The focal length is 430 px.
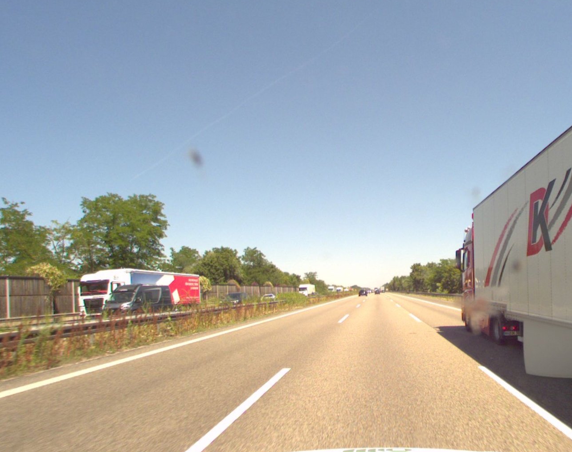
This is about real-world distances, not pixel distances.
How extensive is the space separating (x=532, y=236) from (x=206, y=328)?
13.0 m

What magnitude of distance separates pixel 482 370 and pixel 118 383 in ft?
20.2

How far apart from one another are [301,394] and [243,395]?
2.68 ft

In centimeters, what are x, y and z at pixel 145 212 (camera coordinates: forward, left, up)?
(5946, 1684, 121)

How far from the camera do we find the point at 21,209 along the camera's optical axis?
5308 cm

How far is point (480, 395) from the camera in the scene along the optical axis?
5229 millimetres

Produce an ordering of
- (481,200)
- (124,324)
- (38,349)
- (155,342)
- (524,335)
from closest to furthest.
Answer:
(524,335) < (38,349) < (481,200) < (124,324) < (155,342)

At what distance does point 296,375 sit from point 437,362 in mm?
2893

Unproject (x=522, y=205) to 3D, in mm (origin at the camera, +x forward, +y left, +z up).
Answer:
(8300, -4907, 444)

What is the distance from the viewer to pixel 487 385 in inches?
225

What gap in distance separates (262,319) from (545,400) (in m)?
17.9

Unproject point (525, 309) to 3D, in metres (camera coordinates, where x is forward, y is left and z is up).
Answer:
(7.94, -4.90, -1.64)

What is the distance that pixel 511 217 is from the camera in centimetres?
911

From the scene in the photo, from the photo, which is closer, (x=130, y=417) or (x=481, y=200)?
(x=130, y=417)

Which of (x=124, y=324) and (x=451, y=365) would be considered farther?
(x=124, y=324)

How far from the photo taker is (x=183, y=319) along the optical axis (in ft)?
60.3

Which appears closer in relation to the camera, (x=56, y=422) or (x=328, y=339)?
(x=56, y=422)

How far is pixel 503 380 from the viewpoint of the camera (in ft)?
19.7

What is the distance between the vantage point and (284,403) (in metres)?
5.55

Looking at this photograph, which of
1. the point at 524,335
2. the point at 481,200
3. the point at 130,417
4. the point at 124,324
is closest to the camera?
the point at 130,417

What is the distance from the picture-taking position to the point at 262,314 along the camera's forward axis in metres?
26.1

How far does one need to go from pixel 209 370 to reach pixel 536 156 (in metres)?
7.29

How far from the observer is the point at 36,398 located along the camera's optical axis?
6.77 m
